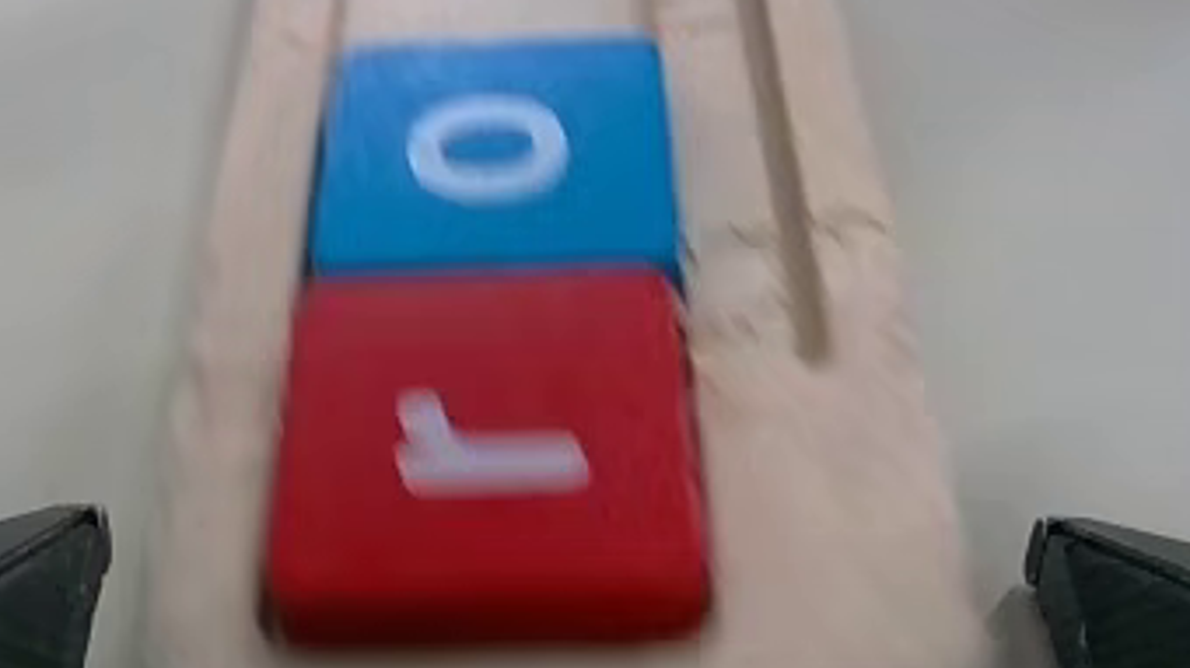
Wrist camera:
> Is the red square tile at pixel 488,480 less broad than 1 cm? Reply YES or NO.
NO.
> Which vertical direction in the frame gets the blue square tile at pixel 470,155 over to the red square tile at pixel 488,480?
Down.
